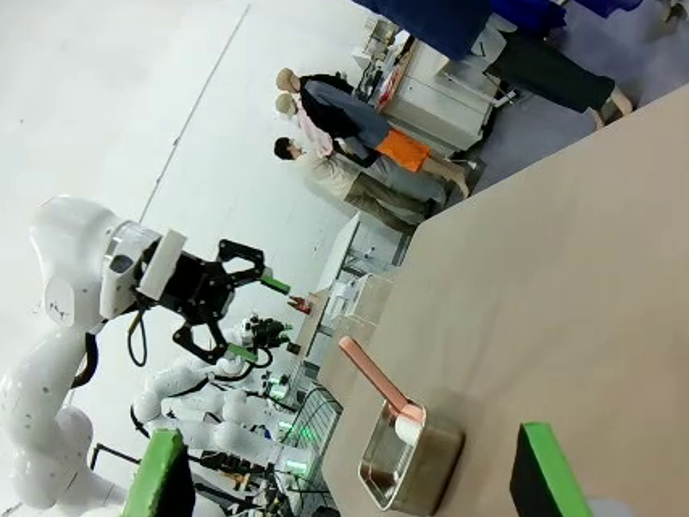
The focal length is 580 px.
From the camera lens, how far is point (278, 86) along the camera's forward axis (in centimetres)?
429.0

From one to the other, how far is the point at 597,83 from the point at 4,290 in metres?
4.288

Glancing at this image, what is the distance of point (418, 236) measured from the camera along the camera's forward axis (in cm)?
125.5

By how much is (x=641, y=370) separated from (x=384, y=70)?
180.07 inches

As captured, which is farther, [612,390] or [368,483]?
[368,483]

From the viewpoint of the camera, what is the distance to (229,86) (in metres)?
4.609

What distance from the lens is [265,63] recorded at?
469.2cm

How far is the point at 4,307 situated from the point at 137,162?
1.577 meters

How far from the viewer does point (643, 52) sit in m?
2.324

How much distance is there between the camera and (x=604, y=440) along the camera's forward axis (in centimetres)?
39.0

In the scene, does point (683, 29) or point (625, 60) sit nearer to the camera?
point (683, 29)

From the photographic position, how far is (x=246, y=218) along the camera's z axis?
184.32 inches

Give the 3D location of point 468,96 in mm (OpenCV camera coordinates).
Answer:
(951, -1259, 4354)

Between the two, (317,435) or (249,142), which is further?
(249,142)

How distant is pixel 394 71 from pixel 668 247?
13.494 ft

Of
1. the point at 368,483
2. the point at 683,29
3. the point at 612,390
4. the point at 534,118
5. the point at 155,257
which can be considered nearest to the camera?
the point at 612,390

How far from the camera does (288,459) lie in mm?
2121

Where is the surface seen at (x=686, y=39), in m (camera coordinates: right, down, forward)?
(1.368, -0.901, 1.976)

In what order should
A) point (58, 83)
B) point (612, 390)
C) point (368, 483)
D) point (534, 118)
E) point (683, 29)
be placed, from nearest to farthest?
point (612, 390)
point (368, 483)
point (683, 29)
point (534, 118)
point (58, 83)

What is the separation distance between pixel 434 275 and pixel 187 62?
4110 mm

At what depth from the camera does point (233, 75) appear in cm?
461.4

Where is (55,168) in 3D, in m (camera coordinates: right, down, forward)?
(-2.266, -0.718, 4.198)

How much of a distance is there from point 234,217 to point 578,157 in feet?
13.731
